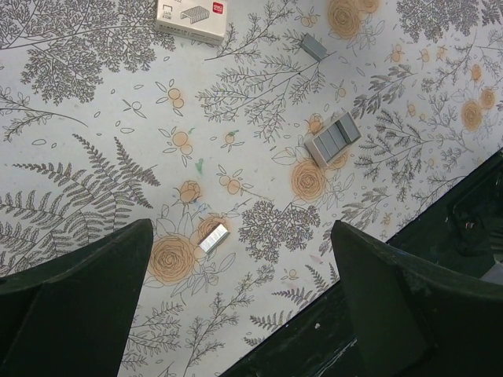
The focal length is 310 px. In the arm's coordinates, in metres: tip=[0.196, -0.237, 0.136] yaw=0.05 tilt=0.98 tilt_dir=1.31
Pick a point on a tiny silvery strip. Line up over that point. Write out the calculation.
Tiny silvery strip: pixel (218, 235)
Going straight down, the gripper lands at: (187, 217)
Error right in the image ≈ 0.026 m
Error up in the image ≈ -0.015 m
Image right, in the arm's axes = (cos(yaw), sin(yaw)) = (cos(0.05), sin(0.05)) = (0.999, 0.050)
Image up, in the arm's axes = (-sin(yaw), cos(yaw)) = (-0.050, 0.999)
Move = error right × image right + error up × image up = 0.026 × (0.999, 0.050) + (-0.015) × (-0.050, 0.999) = (0.027, -0.014) m
Goal = tip + move = (0.196, -0.237) + (0.027, -0.014) = (0.223, -0.251) m
Distance to move = √(0.027² + (-0.014)²) = 0.030 m
Lined up to begin with (within 0.02 m)? 0.030 ≥ 0.02, so no
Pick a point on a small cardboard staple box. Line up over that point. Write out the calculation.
Small cardboard staple box: pixel (200, 20)
Going straight down, the gripper lands at: (187, 217)
Error right in the image ≈ 0.003 m
Error up in the image ≈ 0.156 m
Image right, in the arm's axes = (cos(yaw), sin(yaw)) = (cos(0.05), sin(0.05)) = (0.999, 0.050)
Image up, in the arm's axes = (-sin(yaw), cos(yaw)) = (-0.050, 0.999)
Move = error right × image right + error up × image up = 0.003 × (0.999, 0.050) + 0.156 × (-0.050, 0.999) = (-0.005, 0.156) m
Goal = tip + move = (0.196, -0.237) + (-0.005, 0.156) = (0.191, -0.081) m
Distance to move = √((-0.005)² + 0.156²) = 0.156 m
Lined up to begin with (within 0.02 m)? 0.156 ≥ 0.02, so no
